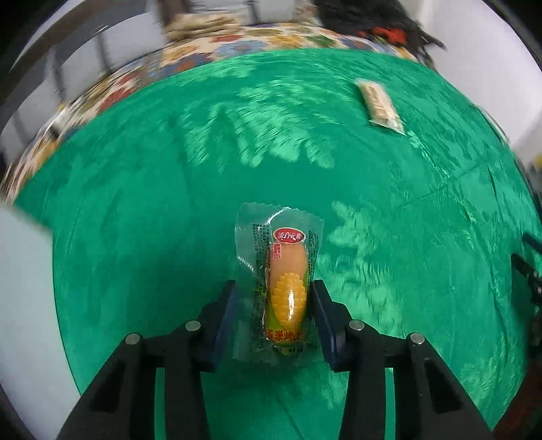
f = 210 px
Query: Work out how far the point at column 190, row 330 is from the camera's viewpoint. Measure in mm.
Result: 70mm
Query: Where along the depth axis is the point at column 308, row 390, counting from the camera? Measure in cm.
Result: 10.2cm
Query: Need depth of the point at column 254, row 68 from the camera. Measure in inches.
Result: 9.4in
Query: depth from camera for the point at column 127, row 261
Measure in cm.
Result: 13.2cm
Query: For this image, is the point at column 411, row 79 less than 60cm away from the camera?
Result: Yes
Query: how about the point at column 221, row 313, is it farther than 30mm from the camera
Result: Yes
